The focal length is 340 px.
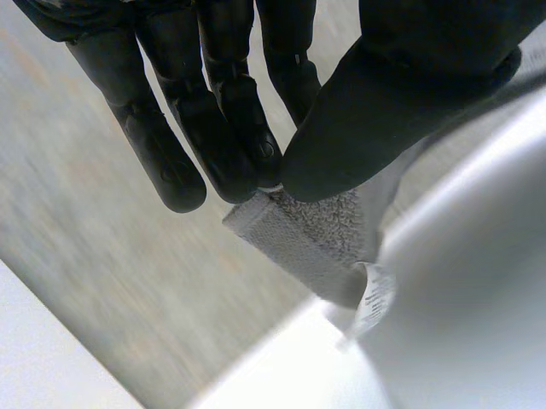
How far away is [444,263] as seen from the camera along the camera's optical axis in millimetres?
429

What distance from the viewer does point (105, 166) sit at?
538mm

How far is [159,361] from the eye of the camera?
56.4 centimetres

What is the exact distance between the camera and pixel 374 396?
325 mm

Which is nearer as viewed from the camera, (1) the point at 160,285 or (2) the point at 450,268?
(2) the point at 450,268

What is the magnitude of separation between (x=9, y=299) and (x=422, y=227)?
2.064 feet

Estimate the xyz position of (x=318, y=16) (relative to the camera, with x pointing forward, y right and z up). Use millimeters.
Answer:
(591, 80, 340)

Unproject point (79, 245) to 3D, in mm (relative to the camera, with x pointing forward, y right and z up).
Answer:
(536, -313, -62)

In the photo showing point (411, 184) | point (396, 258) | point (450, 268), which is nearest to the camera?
point (450, 268)

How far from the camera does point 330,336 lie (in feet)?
1.514

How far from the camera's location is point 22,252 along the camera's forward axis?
52.0 cm

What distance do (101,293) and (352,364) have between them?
0.407 m

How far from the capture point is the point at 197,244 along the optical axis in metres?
0.569

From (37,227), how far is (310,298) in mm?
467

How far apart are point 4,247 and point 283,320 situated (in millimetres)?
465

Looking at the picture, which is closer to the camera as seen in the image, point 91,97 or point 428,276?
point 428,276

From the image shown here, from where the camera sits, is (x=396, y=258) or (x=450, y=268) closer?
(x=450, y=268)

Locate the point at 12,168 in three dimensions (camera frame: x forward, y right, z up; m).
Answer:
(0.514, -0.405, 0.061)

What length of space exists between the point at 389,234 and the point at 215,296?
0.329m

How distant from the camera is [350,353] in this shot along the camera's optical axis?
0.406 metres

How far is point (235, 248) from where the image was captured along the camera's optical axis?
58.0cm

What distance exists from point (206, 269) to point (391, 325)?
312 millimetres

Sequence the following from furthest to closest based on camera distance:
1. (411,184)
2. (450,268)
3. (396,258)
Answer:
(411,184), (396,258), (450,268)
